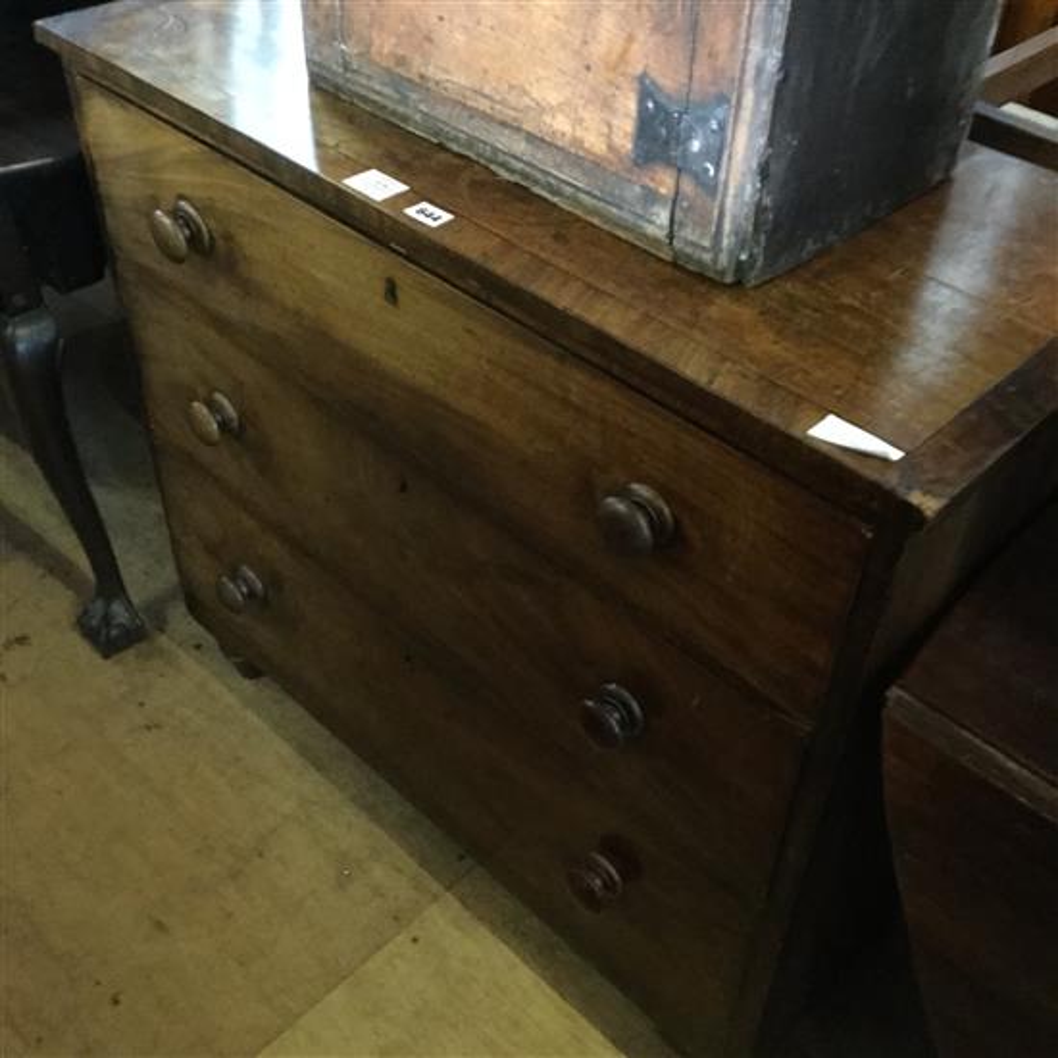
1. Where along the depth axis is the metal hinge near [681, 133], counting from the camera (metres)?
1.36 meters
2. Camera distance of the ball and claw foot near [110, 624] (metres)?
2.33 meters
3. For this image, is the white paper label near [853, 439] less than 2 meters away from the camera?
yep
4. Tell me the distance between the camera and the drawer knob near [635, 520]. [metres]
1.40 meters
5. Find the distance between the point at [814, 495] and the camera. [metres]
1.30 meters
